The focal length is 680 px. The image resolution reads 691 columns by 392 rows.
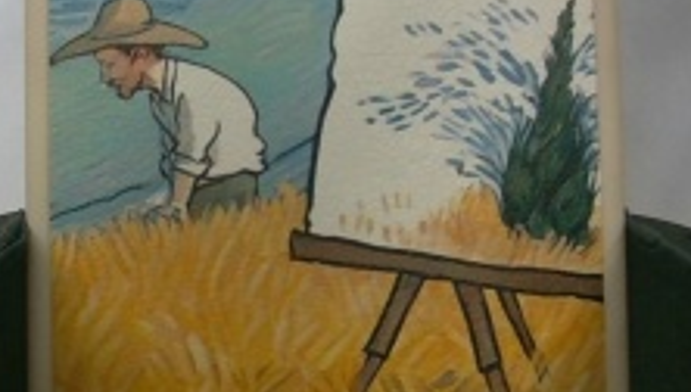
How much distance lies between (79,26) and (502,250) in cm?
5.8

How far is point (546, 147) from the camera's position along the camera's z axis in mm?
85

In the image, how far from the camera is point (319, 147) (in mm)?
81

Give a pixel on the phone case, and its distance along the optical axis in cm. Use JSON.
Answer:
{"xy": [322, 138], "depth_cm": 8.2}

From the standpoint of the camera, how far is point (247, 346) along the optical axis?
0.260ft

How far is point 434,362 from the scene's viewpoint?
0.082 meters

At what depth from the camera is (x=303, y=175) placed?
0.266 ft

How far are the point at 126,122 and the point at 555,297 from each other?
0.056 meters

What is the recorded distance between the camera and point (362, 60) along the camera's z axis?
0.271ft

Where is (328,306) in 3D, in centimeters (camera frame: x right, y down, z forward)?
(-0.2, 1.3, 8.1)

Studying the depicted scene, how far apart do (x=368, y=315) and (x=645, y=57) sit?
19.0 centimetres

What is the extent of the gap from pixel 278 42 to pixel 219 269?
1.11 inches

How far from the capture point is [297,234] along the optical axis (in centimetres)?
8.1

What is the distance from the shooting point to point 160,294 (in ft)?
0.257

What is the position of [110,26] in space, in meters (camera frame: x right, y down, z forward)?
(-0.028, -0.021, 0.079)
